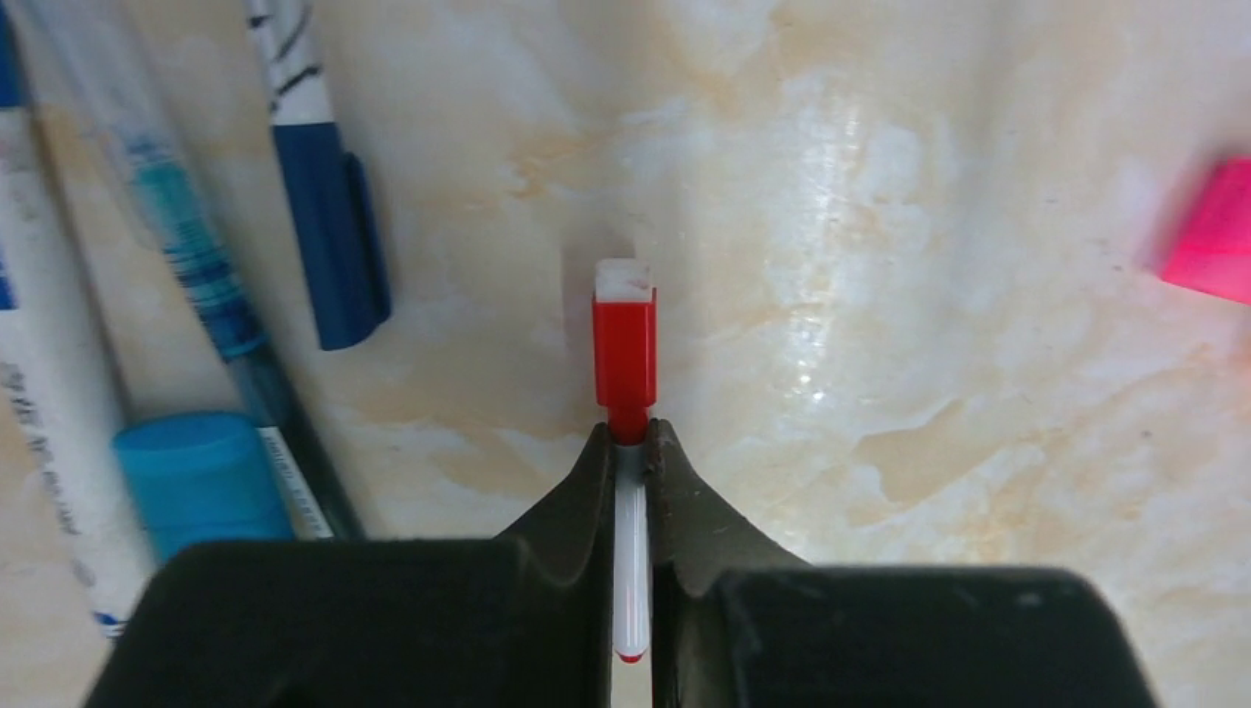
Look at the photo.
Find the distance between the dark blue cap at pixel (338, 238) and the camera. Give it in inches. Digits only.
4.6
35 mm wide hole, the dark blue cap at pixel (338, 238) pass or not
yes
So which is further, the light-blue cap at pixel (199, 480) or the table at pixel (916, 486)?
table
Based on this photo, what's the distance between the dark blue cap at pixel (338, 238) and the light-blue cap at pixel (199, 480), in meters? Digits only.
0.057
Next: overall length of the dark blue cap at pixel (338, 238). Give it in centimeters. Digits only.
4.1
